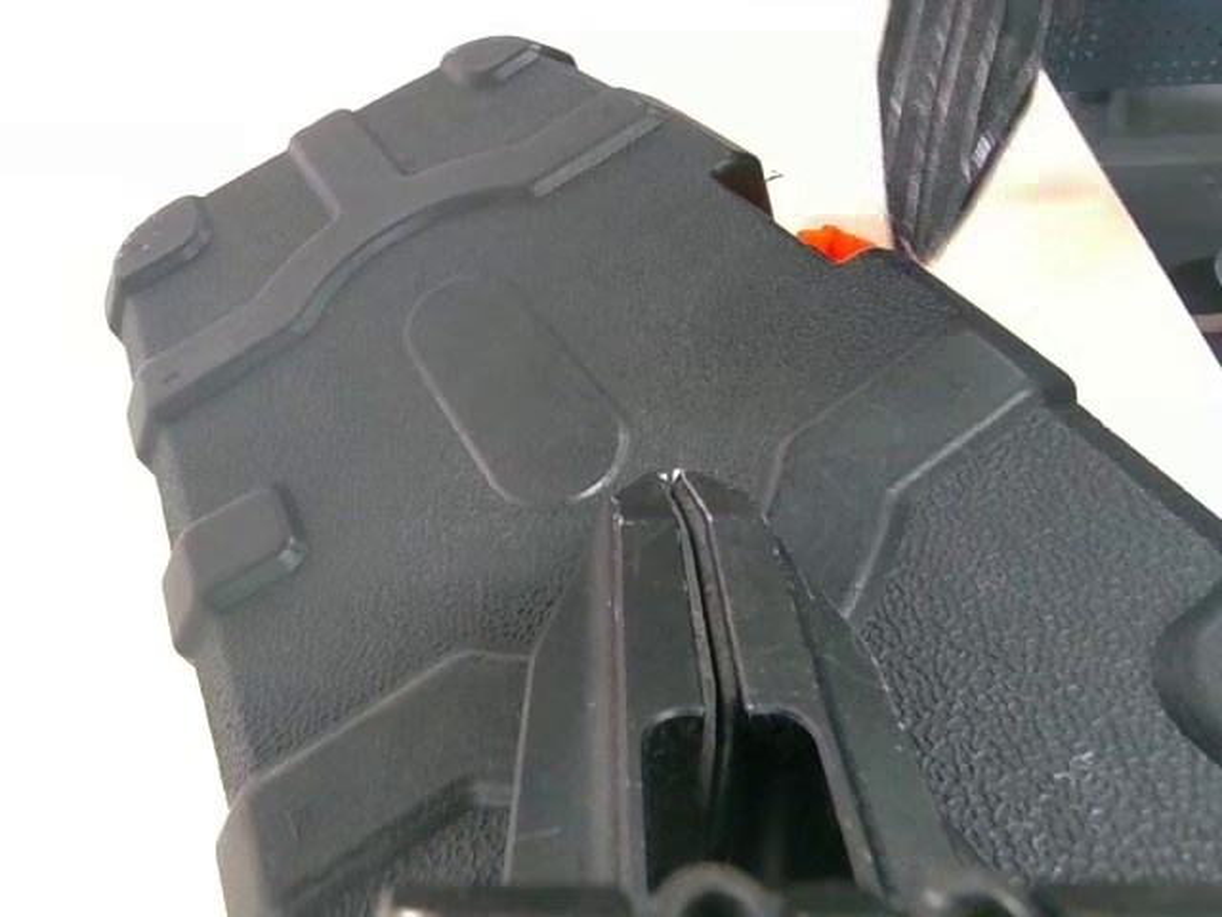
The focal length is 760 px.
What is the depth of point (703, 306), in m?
0.134
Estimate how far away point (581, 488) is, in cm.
12.1
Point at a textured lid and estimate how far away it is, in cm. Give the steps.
Position in the image: (478, 363)
Opposite edges: (160, 487), (1126, 447)
Size in the image = √((1126 - 160)² + (487 - 447)²) = 967 px
Real size ≈ 16.7 cm
Distance = focal length · real size / size in the image = 760 · 16.7 / 967 = 13.1 cm
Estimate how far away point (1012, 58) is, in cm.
13.8
